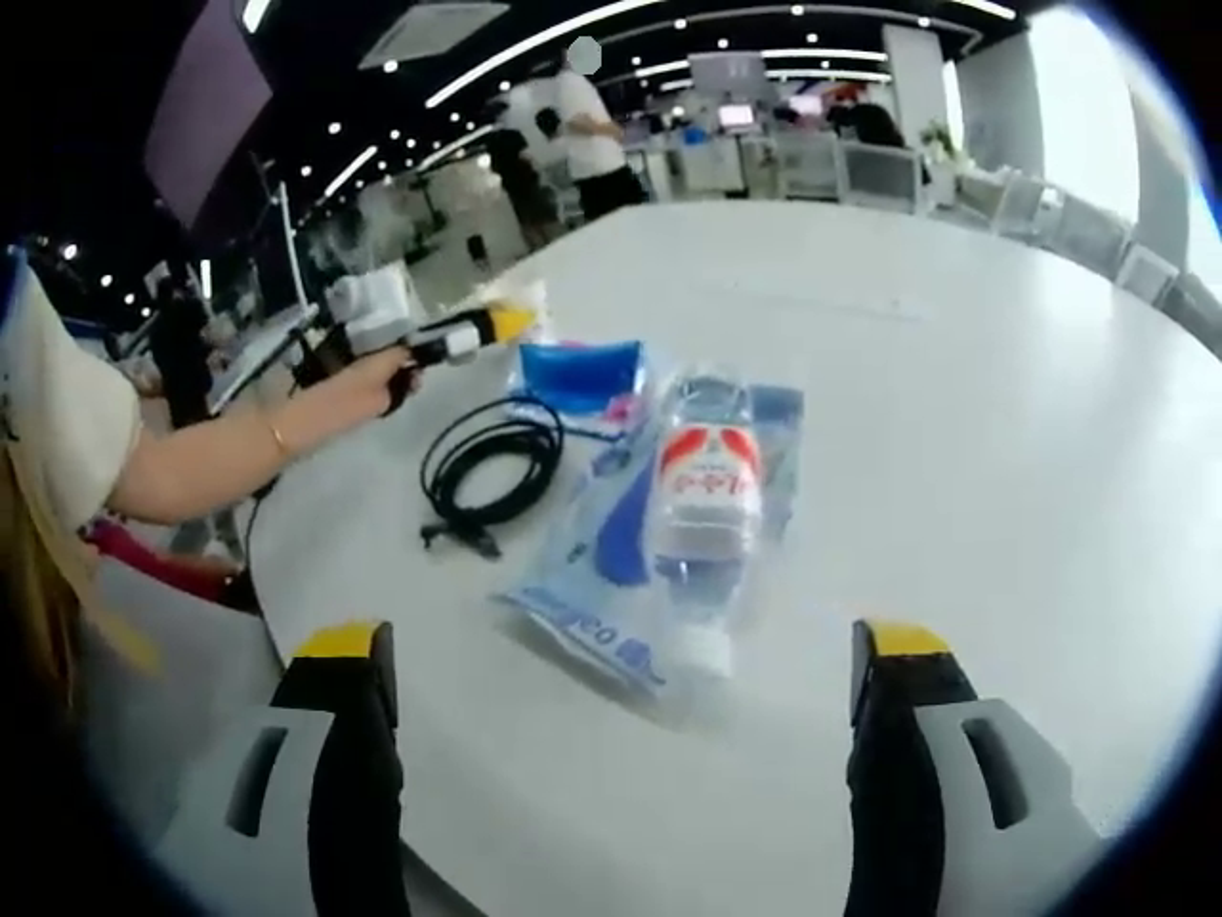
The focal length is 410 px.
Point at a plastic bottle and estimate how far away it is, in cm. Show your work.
Position in the image: (707, 501)
Endpoints: (645, 525), (758, 530)
Size in the image = √((758 − 645)² + (530 − 525)²) = 113 px
Real size ≈ 4.9 cm
Distance from the camera = focal length × real size / size in the image = 410 × 4.9 / 113 = 17.8 cm
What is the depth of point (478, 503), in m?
0.282
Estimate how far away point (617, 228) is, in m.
0.836
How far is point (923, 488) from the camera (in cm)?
20.0
